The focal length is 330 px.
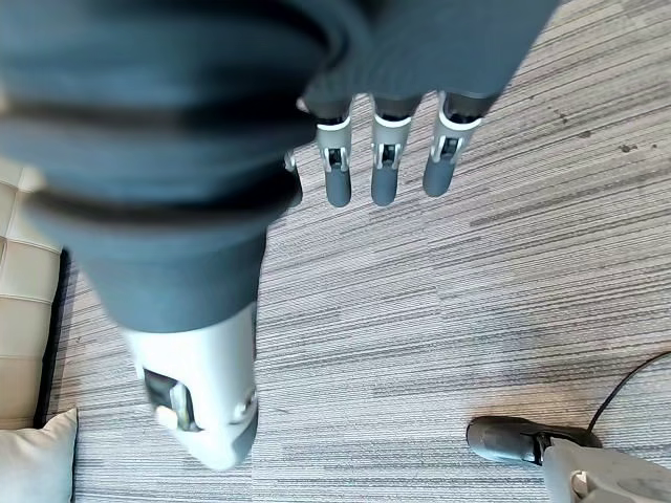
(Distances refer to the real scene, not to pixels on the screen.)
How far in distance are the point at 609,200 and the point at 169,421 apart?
678mm

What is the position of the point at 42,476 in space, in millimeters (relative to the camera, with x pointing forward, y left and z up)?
(879, 747, -560)

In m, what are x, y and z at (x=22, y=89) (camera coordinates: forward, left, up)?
(0.040, 0.036, 0.022)

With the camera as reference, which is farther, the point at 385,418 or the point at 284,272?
the point at 284,272

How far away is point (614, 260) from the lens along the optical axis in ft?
1.66

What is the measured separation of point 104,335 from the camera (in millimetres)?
1050

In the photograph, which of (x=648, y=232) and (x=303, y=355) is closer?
(x=648, y=232)

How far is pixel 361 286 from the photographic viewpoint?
68.7cm

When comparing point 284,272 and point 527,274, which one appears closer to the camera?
point 527,274

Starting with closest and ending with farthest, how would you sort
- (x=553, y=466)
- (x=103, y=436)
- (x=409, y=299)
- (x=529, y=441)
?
(x=553, y=466), (x=529, y=441), (x=409, y=299), (x=103, y=436)

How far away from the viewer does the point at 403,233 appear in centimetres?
67.0

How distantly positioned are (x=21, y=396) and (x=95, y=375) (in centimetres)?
24.1

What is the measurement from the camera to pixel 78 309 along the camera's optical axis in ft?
3.79

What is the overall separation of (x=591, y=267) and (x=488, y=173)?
23.1 cm

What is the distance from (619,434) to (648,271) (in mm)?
238

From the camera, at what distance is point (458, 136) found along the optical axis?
0.13 m

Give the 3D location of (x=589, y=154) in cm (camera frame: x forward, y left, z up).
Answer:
(54.7, -44.5, 18.8)

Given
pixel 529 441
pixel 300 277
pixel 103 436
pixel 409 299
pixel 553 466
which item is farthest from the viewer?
pixel 103 436

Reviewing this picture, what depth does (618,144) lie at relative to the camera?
53.2cm

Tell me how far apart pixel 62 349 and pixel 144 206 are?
142.7cm

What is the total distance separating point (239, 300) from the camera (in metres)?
0.07

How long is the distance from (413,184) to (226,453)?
26.27 inches

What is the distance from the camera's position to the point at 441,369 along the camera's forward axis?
588 millimetres
